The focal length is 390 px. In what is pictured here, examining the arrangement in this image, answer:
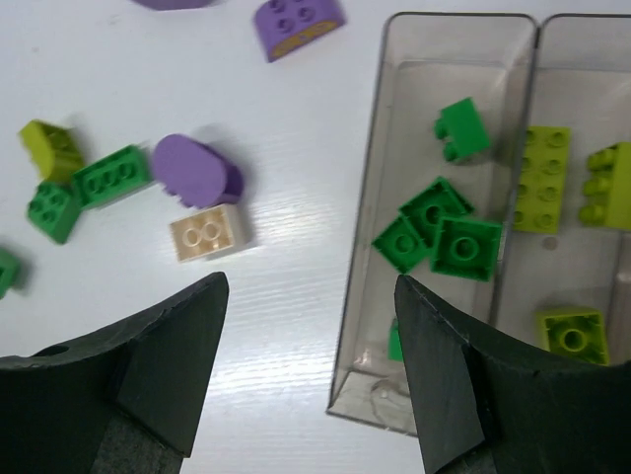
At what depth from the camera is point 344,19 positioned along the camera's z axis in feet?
0.905

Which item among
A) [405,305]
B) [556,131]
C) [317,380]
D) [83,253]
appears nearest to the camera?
[405,305]

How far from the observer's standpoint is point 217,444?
0.993 ft

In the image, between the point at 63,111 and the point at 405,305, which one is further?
the point at 63,111

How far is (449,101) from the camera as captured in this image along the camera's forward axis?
0.261 metres

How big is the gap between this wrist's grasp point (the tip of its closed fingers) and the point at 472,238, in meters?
0.104

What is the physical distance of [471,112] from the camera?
0.226 m

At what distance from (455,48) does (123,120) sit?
0.858 feet

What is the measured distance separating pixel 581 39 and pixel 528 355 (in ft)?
0.695

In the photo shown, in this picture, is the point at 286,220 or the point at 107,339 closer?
the point at 107,339

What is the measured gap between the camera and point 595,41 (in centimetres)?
20.9

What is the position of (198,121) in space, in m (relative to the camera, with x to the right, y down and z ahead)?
(-0.098, -0.089, 0.304)

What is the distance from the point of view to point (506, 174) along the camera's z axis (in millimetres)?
211

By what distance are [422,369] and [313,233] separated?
0.606ft

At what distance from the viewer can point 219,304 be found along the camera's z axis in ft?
0.459

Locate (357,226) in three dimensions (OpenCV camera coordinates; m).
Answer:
(0.019, -0.005, 0.217)

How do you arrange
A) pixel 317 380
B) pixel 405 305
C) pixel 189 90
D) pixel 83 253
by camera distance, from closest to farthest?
pixel 405 305, pixel 317 380, pixel 189 90, pixel 83 253

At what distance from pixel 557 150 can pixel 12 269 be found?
0.424 m

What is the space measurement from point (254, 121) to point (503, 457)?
10.74 inches

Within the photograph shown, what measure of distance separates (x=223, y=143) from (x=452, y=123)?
0.556ft

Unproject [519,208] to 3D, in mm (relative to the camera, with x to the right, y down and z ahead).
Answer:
(117, -16, 231)

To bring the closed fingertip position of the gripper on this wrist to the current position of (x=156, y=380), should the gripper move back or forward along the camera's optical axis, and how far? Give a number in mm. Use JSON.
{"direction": "back", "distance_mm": 60}

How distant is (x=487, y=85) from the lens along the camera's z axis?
0.840 feet

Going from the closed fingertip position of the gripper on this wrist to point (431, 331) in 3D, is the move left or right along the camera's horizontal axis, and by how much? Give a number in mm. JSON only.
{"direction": "right", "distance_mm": 33}

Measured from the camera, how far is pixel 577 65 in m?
0.238

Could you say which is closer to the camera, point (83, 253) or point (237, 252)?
point (237, 252)

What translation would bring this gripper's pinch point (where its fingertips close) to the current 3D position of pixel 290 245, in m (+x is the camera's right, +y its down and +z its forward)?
(-0.019, -0.011, 0.139)
